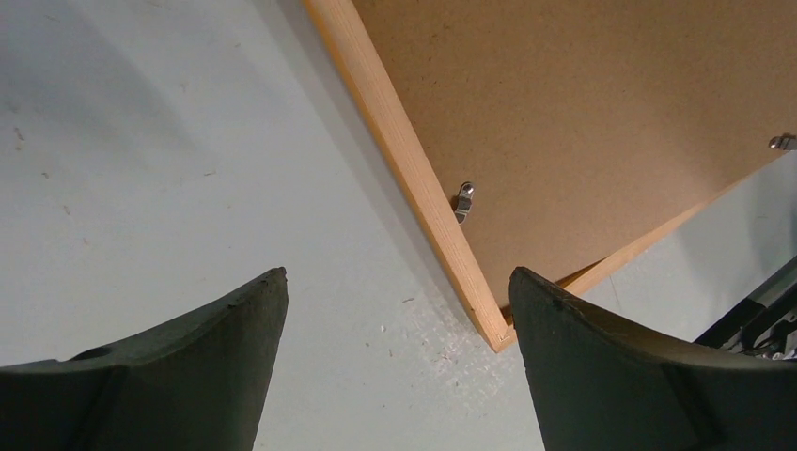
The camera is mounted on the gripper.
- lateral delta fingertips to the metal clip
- right: 0.035 metres
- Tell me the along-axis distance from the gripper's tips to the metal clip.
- 0.069 metres
